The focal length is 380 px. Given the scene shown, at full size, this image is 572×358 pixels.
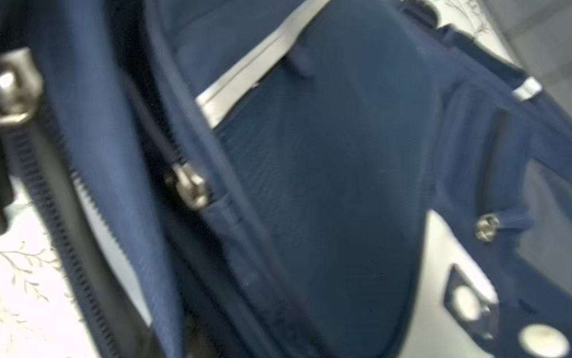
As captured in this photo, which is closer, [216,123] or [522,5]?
[216,123]

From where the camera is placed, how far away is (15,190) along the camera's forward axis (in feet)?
0.284

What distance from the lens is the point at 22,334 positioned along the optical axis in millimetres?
164

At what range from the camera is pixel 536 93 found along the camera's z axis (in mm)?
369

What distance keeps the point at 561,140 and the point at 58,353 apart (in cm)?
37.8

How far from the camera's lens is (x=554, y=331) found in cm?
23.6

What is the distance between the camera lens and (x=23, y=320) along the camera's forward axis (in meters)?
0.166

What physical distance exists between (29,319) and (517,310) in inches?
9.43

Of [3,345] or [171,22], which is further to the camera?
[3,345]

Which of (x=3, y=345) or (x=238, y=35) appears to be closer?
(x=238, y=35)

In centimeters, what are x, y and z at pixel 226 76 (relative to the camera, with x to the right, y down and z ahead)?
(-1.7, -2.8, 10.8)

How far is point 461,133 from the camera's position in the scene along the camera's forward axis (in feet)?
1.008

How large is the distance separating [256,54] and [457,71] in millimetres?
257

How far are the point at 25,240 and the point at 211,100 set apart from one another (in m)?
0.142

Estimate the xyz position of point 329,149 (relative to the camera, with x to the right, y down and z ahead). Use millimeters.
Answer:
(15, -11, 157)

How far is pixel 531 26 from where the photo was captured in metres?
0.461

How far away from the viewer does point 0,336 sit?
159 millimetres

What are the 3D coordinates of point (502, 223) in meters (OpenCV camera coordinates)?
(0.122, 0.022, 0.276)

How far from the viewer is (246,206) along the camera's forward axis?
10.4 centimetres

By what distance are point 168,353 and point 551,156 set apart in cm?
34.9

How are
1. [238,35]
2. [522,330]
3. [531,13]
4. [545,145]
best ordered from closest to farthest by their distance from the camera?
1. [238,35]
2. [522,330]
3. [545,145]
4. [531,13]

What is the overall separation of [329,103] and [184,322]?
106 millimetres

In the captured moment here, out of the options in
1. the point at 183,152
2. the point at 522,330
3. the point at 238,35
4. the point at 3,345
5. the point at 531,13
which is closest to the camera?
the point at 183,152
